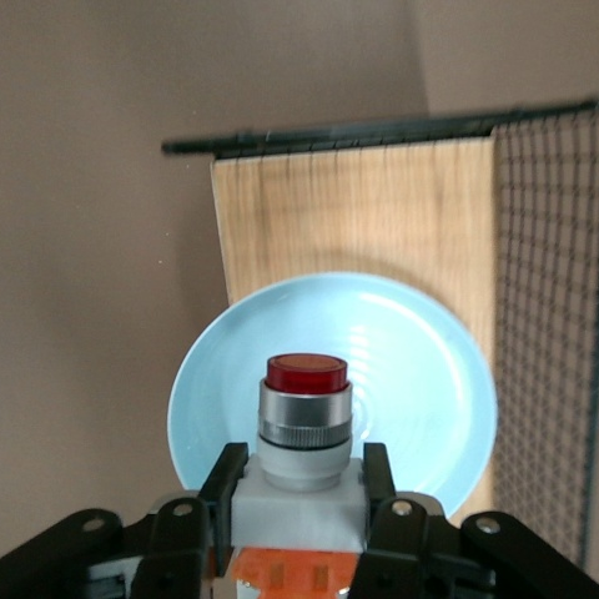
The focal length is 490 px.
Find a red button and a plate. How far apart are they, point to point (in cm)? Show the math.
Red button: at (293, 373), depth ≈ 13.4 cm
Plate: at (418, 368), depth ≈ 28.5 cm
Gap in the image plane ≈ 6.3 cm
Depth gap = 28.5 − 13.4 = 15.1 cm
Total distance = √(gap in the image plane² + depth gap²) = √(6.3² + 15.1²) = 16.4 cm
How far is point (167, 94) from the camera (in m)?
0.381
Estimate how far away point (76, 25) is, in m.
0.365
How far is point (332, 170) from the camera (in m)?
0.250
